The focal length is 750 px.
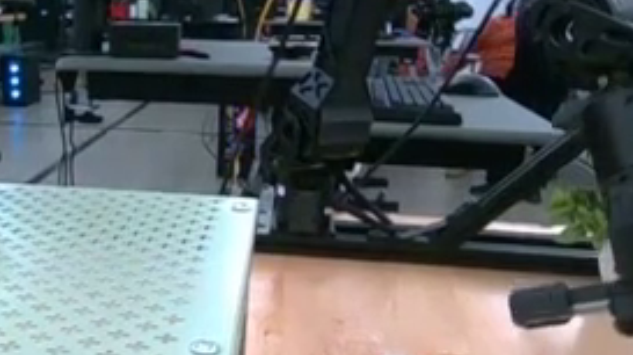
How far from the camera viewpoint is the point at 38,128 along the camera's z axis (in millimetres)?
4479

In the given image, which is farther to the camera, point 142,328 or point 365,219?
point 365,219

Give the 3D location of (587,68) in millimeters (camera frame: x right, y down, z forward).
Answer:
(159, -63, 492)

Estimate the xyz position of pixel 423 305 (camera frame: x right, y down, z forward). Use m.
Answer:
(0.088, 0.110, 0.659)

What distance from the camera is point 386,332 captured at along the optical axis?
59.6cm

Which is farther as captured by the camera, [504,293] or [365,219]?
[365,219]

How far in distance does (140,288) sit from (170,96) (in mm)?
938

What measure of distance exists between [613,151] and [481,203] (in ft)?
1.122

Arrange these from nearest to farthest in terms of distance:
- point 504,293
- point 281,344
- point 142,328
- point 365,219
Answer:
point 142,328 < point 281,344 < point 504,293 < point 365,219

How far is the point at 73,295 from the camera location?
0.266m

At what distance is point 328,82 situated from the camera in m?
0.716

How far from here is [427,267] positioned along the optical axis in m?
0.758

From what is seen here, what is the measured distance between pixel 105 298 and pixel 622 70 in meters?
0.346

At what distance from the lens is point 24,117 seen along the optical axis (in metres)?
4.664

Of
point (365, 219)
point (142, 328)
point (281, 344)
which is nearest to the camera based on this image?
point (142, 328)

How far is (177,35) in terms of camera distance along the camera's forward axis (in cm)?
119.1

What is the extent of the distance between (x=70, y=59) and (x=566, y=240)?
805 millimetres

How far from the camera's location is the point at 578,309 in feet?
1.575

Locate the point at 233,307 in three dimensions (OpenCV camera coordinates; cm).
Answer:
(-3.1, 4.8, 27.3)

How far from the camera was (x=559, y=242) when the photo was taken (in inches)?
31.51

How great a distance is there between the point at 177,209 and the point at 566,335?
0.368 metres

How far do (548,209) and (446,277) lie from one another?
123 mm

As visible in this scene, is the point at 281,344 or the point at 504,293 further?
the point at 504,293
